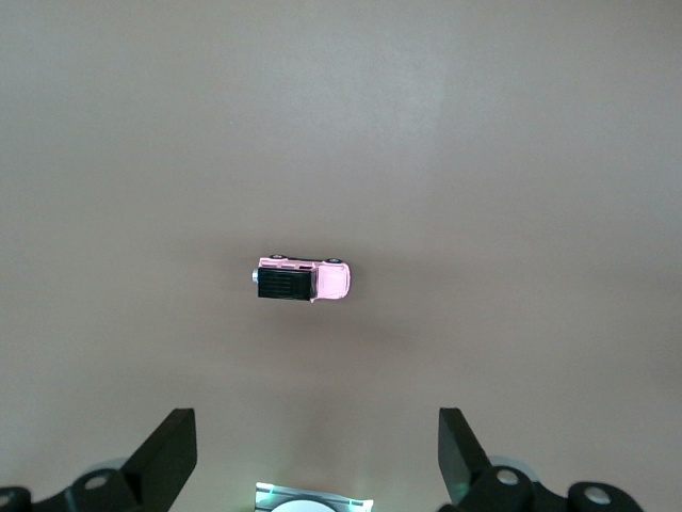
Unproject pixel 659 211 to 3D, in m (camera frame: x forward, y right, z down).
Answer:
(0.554, 0.426, -0.066)

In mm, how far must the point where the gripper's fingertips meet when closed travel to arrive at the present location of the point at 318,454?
567

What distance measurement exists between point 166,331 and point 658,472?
2.633ft

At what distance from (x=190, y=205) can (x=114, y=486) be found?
51.9cm

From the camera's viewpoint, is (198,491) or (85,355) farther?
(198,491)

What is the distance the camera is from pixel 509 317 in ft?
1.965

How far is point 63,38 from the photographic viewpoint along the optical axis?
0.531m

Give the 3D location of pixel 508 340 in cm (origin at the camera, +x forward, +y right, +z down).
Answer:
(60.8, 24.3, 11.8)

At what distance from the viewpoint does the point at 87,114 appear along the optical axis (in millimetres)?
553

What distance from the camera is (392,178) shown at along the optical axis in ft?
1.830

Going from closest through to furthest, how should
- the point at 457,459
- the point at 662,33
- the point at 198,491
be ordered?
the point at 457,459 < the point at 662,33 < the point at 198,491

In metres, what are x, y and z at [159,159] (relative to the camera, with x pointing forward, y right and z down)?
(0.564, -0.254, -0.139)

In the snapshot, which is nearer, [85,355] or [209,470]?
[85,355]

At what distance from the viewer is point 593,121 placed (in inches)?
20.85

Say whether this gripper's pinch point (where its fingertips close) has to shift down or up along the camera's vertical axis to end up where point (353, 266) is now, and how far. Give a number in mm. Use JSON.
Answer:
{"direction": "up", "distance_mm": 54}

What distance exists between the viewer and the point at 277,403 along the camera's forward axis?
649mm

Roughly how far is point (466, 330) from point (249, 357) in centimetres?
32.8

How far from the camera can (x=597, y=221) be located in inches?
22.08

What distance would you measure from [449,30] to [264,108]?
252 mm

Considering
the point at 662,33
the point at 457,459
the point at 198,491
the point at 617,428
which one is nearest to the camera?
the point at 457,459

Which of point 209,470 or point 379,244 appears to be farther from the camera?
point 209,470

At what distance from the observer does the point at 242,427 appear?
663 millimetres

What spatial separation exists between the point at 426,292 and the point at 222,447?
42.0 cm

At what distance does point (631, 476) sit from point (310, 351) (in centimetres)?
55.3

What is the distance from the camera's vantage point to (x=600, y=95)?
522mm

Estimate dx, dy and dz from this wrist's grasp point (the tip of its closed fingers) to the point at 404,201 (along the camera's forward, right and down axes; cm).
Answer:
(40.0, 9.2, -14.4)

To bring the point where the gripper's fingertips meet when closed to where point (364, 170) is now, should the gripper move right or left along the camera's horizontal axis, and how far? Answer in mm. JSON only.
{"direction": "right", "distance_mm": 38}
